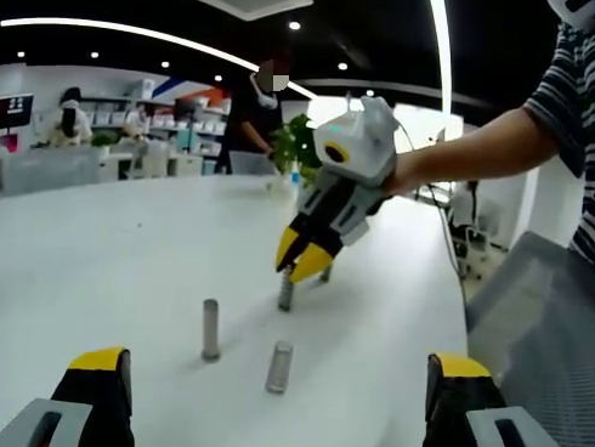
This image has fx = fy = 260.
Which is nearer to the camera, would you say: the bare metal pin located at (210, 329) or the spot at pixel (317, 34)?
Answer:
bare metal pin located at (210, 329)
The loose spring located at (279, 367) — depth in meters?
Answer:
0.191
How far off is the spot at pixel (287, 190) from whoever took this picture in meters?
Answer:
1.162
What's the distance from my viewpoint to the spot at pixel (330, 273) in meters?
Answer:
0.374
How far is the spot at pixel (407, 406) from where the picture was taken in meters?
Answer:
0.160
